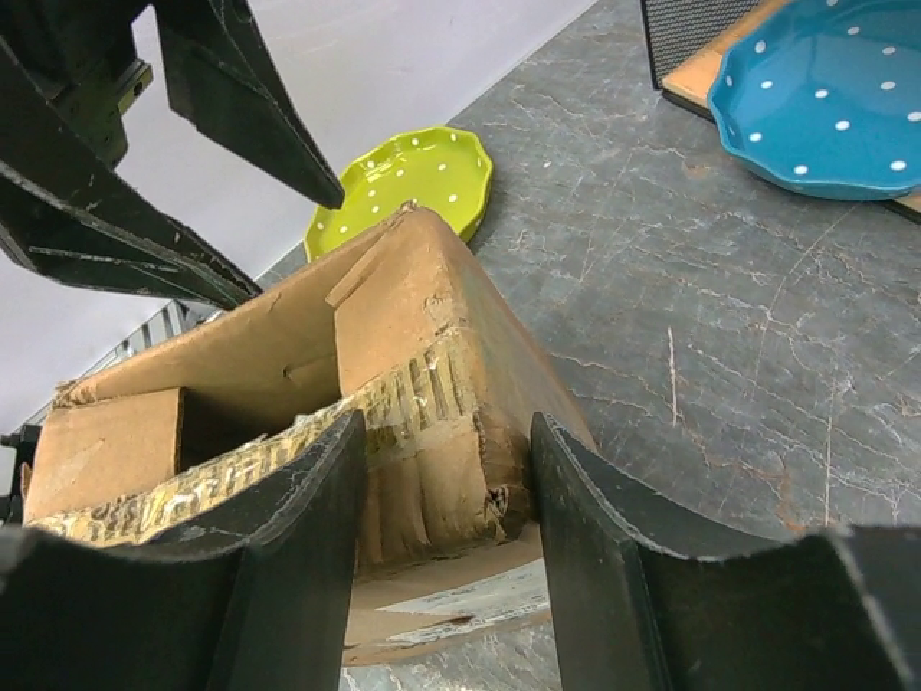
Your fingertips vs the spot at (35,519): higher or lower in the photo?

higher

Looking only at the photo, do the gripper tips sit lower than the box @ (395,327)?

yes

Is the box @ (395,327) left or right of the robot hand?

left

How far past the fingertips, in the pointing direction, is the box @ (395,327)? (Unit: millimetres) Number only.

29

